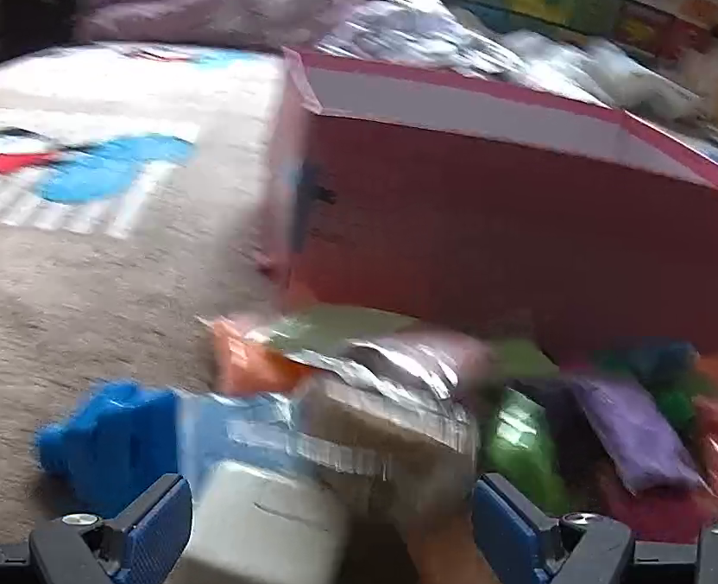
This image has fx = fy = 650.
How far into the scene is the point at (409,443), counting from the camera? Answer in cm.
around 18 cm

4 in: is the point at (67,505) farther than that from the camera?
yes

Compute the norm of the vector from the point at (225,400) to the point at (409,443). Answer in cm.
around 8 cm

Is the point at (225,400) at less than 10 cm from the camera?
no

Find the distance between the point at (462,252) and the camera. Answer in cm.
around 29 cm

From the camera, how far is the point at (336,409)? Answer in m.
around 0.18 m

